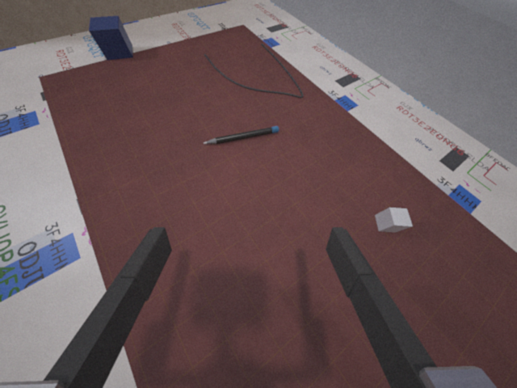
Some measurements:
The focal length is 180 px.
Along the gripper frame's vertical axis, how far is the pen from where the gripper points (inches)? 1.2 up
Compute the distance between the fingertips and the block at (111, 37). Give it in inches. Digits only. 16.5
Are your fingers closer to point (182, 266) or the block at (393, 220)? point (182, 266)
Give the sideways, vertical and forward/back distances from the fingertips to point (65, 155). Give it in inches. 9.5 to the left; 0.5 up; 5.8 forward
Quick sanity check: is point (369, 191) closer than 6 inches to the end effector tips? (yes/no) no
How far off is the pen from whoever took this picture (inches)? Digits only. 10.3
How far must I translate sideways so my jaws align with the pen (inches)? 0.4 to the left
